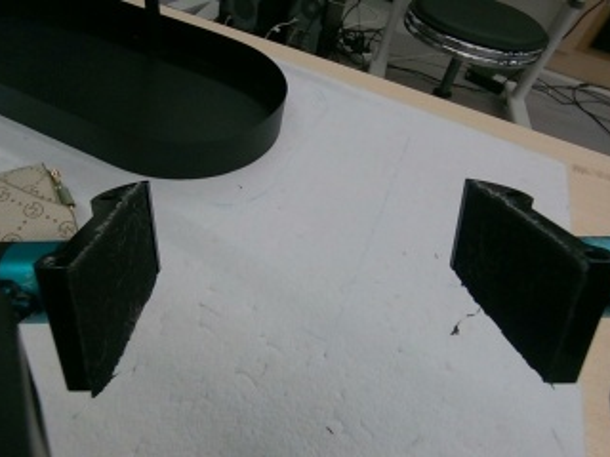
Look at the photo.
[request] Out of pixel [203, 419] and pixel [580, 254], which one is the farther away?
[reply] pixel [203, 419]
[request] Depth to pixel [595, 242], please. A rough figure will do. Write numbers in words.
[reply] nine centimetres
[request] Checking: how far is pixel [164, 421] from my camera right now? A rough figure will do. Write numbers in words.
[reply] sixteen centimetres
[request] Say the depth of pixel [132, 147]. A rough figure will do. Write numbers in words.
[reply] twenty-four centimetres
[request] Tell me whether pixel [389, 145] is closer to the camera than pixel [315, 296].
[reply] no
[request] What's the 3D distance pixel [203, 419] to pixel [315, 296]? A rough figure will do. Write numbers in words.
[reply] eight centimetres
